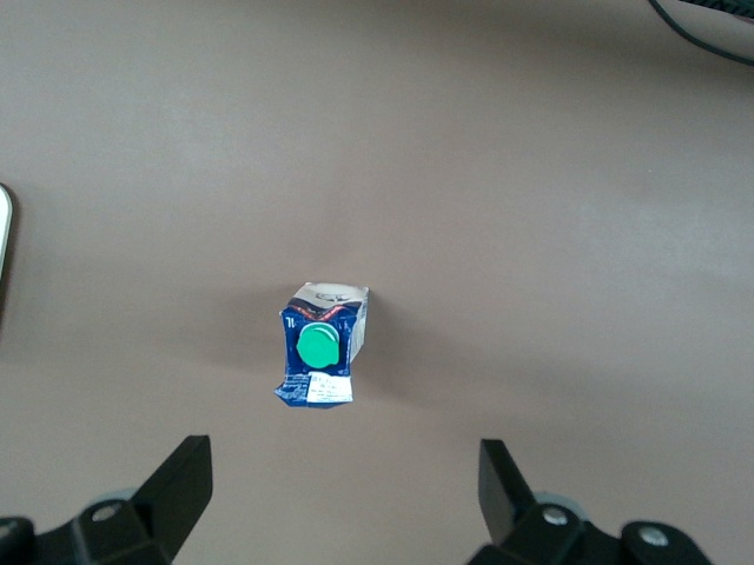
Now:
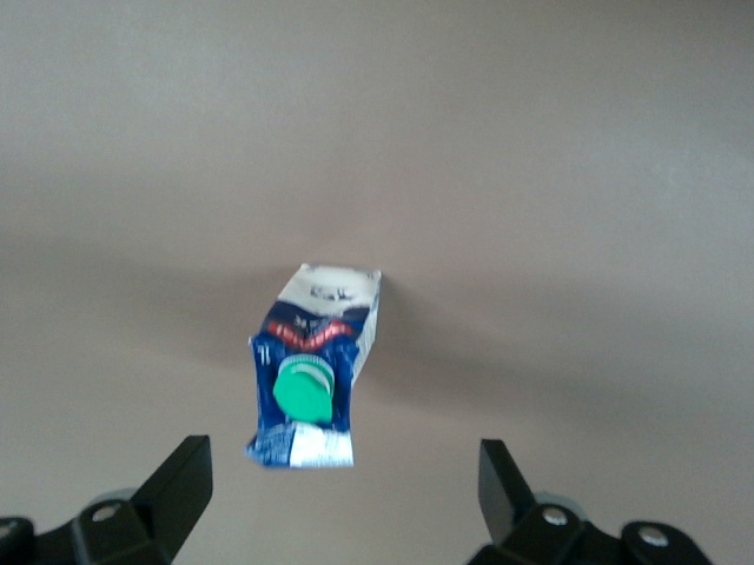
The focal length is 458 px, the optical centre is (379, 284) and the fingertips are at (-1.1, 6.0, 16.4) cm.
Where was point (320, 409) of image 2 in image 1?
[330, 357]
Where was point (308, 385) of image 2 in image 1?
[322, 338]
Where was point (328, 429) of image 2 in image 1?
[335, 375]
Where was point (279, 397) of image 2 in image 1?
[301, 350]
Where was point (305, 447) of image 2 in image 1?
[318, 389]
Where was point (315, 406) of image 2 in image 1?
[326, 355]
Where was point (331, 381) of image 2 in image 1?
[337, 340]
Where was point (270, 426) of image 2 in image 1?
[293, 374]
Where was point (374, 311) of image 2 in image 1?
[363, 314]
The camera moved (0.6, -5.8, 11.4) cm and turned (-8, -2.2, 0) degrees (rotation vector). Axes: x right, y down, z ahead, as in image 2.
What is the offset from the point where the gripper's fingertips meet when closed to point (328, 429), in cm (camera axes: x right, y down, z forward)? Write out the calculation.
Same point in image 1: (335, 375)
Lens distortion: small
Without the rotation = (335, 375) rotated by (8, 2.2, 0) degrees = (353, 310)
Parallax in y = 310 - 429 = -119 px
Pixels from centre = 310 - 284 = 26 px
Depth = (focal length * move down - pixels from centre * move ahead) / parallax = (458 * (-5.8) - 26 * 11.4) / (-119) = (-2656.4 - 296.4) / (-119) = -2952.8 / (-119) = 24.8 cm
Right of the camera = (x - centre x) * depth / focal length = (328 - 379) * 24.8 / 458 = -2.8 cm
Down from the camera = (y - centre y) * depth / focal length = (429 - 284) * 24.8 / 458 = 7.9 cm
From the fingertips = (right, down, depth) - fingertips = (-2.8, 7.9, 24.8) - (-1.1, 6.0, 16.4) = (-1.7, 1.9, 8.4) cm
If I closed now, would that point be between the fingertips? no
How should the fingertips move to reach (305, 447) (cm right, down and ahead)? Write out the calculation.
Same point in image 1: (318, 389)
Lens distortion: small
Without the rotation = (318, 389) rotated by (8, 2.2, 0) degrees = (337, 323)
Parallax in y = 323 - 447 = -124 px
Pixels from centre = 323 - 284 = 39 px
Depth = (focal length * move down - pixels from centre * move ahead) / parallax = (458 * (-5.8) - 39 * 11.4) / (-124) = (-2656.4 - 444.6) / (-124) = -3101 / (-124) = 25.0 cm
Right of the camera = (x - centre x) * depth / focal length = (305 - 379) * 25.0 / 458 = -4.0 cm
Down from the camera = (y - centre y) * depth / focal length = (447 - 284) * 25.0 / 458 = 8.9 cm
From the fingertips = (right, down, depth) - fingertips = (-4.0, 8.9, 25.0) - (-1.1, 6.0, 16.4) = (-2.9, 2.9, 8.6) cm
If I closed now, would that point be between the fingertips? no
